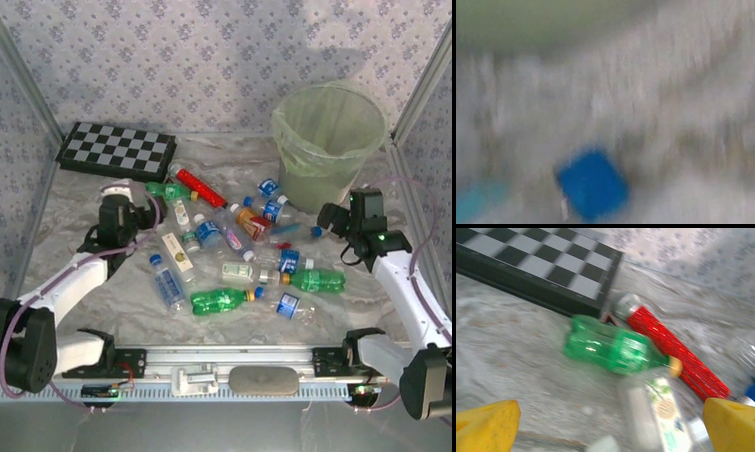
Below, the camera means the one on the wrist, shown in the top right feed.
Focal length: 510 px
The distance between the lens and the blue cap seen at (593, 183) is 0.216 m.
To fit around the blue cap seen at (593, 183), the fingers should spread 0.025 m.
